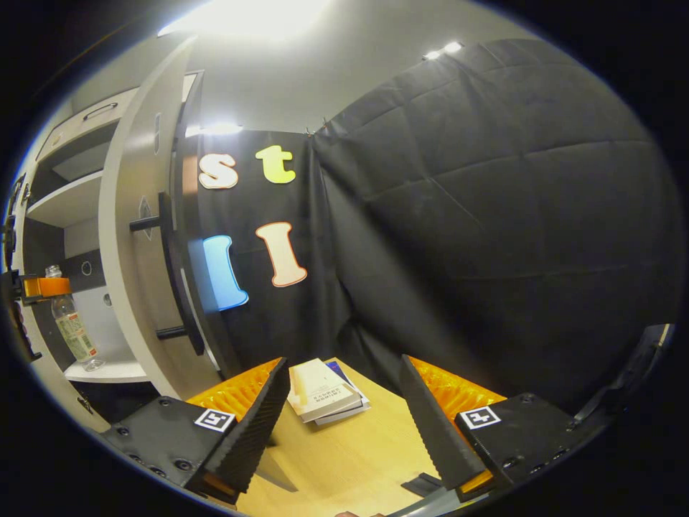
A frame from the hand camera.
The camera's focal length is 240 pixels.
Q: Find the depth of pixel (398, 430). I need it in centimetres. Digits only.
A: 45
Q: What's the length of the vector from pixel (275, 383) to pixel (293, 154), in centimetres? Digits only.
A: 127
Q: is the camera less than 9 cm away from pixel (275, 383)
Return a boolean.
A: False
